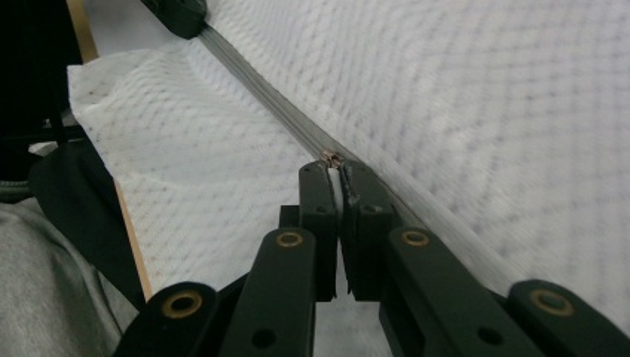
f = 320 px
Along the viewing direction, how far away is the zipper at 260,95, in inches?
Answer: Approximately 6.5 in.
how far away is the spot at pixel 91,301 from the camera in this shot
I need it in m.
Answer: Approximately 0.217 m.
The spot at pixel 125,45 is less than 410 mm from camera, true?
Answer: Yes.
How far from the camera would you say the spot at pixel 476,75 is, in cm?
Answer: Approximately 11.8 cm.
